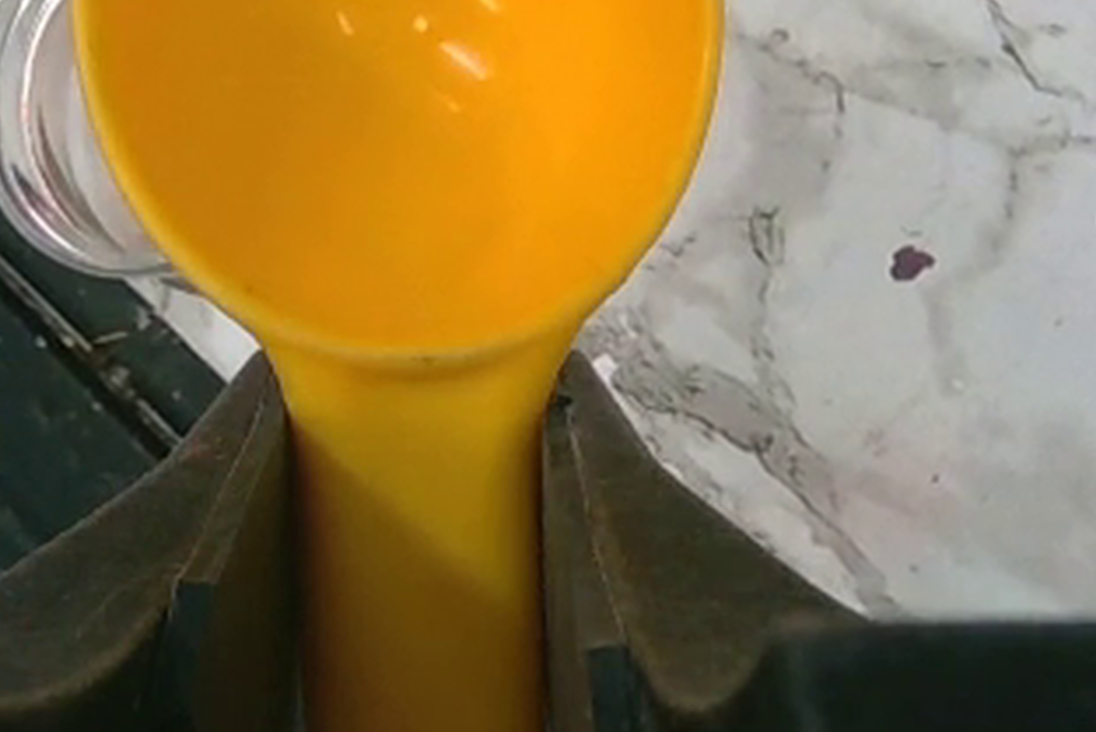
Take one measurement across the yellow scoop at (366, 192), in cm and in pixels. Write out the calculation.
Physical size ≈ 5.0 cm
Edges: (131, 192), (677, 192)
Apparent size = 677 - 131 = 546 px
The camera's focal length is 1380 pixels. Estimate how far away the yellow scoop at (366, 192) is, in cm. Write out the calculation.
Depth = focal length · physical size / apparent size = 1380 · 5.0 / 546 = 12.6 cm
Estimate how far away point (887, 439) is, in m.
0.314
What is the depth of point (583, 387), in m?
0.133
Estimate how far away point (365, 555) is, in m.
0.123
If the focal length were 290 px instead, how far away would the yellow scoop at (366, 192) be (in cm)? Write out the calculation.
Depth = focal length · physical size / apparent size = 290 · 5.0 / 546 = 2.7 cm
